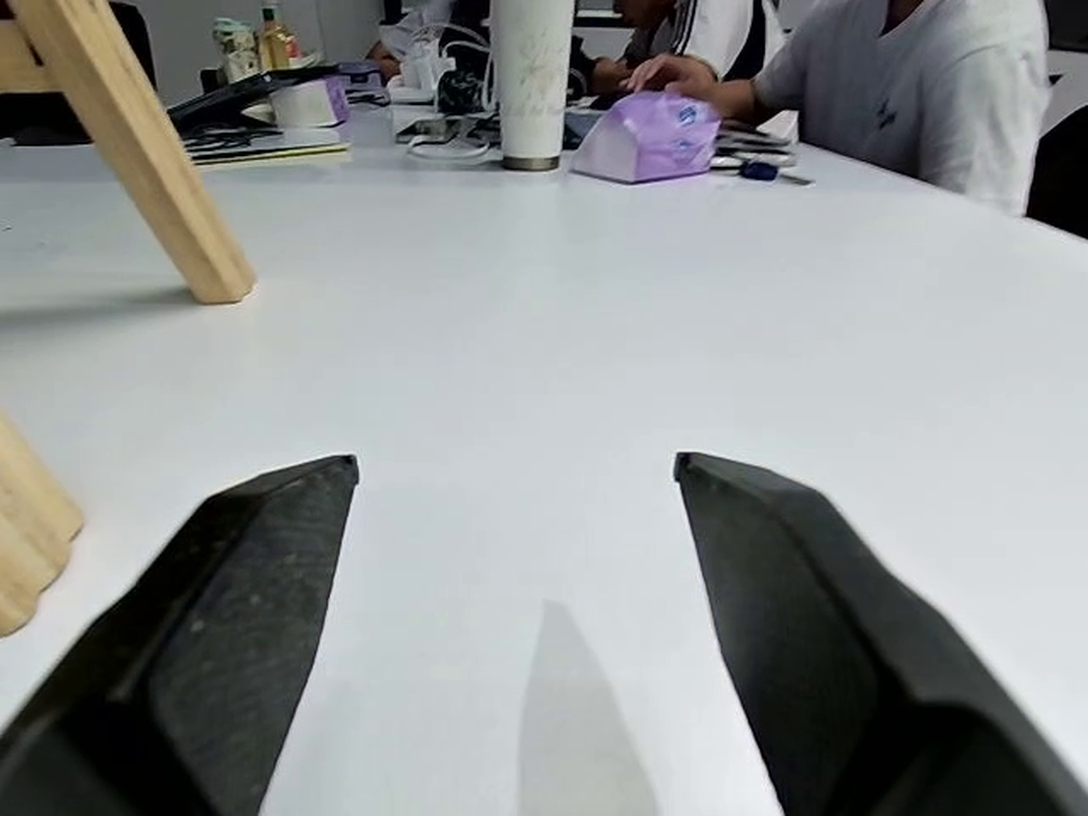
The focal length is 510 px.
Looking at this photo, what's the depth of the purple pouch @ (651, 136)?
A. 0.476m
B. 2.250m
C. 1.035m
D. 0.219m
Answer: A
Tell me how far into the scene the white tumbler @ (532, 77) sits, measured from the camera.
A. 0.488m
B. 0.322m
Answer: A
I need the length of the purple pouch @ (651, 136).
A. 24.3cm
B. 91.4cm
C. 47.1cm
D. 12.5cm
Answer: D
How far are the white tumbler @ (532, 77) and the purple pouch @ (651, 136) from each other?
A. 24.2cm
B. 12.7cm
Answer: B
